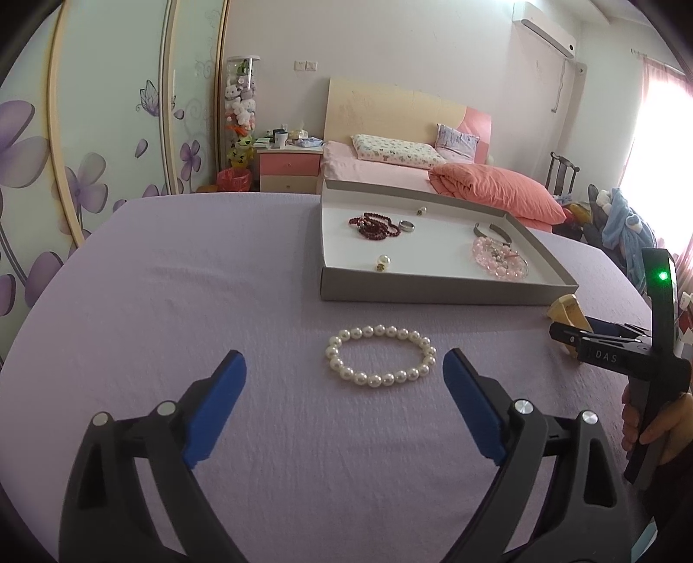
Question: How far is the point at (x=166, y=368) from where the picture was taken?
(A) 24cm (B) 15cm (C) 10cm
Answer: B

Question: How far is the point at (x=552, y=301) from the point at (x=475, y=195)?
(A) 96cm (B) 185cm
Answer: A

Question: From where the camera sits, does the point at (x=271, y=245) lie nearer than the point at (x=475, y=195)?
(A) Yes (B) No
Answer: A

